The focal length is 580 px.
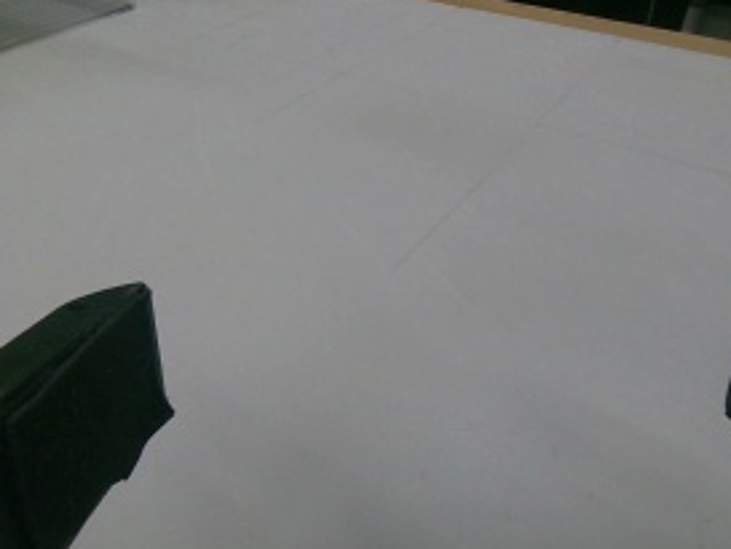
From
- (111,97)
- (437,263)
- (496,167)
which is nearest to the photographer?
(437,263)

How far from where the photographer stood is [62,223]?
0.769 ft

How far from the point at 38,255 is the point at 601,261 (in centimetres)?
20.6

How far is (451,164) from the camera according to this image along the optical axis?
0.262 meters

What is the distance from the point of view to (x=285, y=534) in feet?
0.447

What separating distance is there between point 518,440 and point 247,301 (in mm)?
98

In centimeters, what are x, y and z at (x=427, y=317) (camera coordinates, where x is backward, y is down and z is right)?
(-18.9, 1.4, 2.0)

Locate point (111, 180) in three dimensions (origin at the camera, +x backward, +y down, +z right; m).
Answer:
(-0.258, -0.040, -0.109)

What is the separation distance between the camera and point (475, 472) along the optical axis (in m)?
0.147

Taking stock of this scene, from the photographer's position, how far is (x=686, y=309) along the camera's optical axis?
18.9 cm

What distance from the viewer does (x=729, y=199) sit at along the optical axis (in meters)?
0.236

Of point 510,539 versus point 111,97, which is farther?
point 111,97

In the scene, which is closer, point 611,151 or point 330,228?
point 330,228

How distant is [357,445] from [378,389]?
0.020 meters

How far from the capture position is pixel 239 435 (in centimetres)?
15.8

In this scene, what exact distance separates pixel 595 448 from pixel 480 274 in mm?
74

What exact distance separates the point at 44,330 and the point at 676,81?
35.3 centimetres

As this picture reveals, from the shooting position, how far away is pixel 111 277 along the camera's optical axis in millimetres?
209

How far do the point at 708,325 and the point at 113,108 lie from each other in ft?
0.966

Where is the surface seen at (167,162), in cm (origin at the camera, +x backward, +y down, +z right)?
(-27.0, -5.1, -8.9)

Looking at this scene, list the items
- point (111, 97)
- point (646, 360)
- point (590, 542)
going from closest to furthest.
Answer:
point (590, 542)
point (646, 360)
point (111, 97)

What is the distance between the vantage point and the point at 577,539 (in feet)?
0.434
